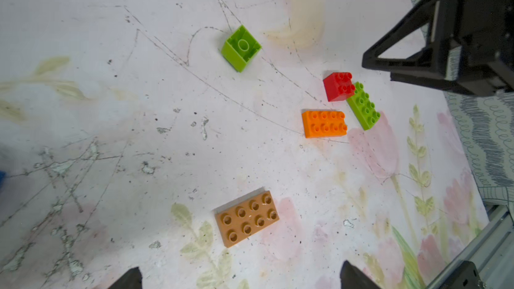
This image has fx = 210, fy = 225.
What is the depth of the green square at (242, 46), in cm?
23.5
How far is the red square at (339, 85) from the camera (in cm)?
28.8
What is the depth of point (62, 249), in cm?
16.0
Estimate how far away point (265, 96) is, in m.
0.256
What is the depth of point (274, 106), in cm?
25.9
